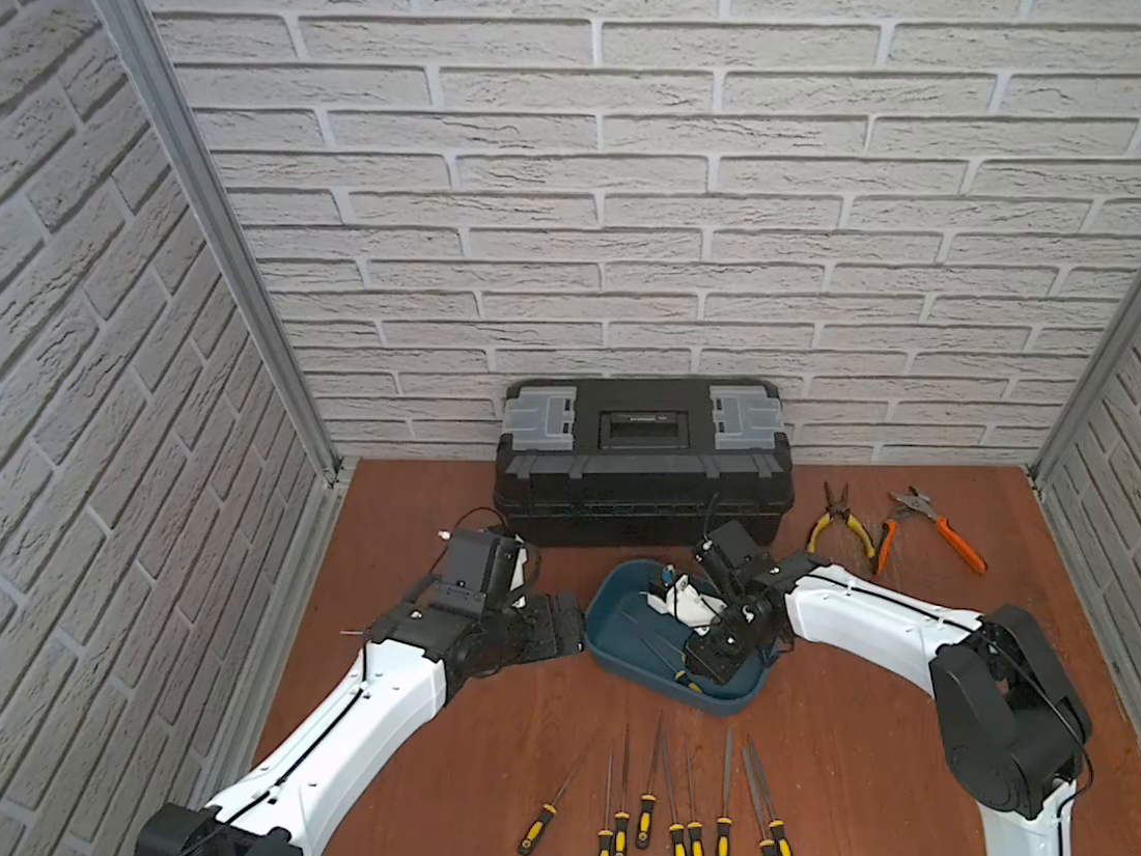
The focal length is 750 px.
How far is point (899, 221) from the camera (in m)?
0.953
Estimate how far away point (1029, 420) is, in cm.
120.1
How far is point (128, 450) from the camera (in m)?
0.785
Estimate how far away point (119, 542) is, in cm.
77.6
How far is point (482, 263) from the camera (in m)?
1.002
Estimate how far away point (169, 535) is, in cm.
85.9
